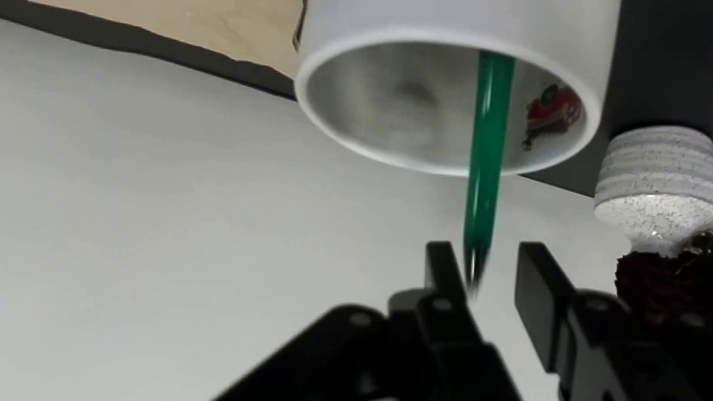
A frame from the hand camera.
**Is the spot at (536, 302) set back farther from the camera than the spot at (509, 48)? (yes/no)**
Yes

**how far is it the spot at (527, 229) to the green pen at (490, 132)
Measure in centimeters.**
About 42.1cm

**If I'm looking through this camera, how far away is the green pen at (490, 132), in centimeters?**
About 15.7cm

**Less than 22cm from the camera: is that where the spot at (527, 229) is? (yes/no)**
No

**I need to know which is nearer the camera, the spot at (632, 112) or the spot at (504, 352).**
The spot at (632, 112)

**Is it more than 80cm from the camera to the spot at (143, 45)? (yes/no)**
No

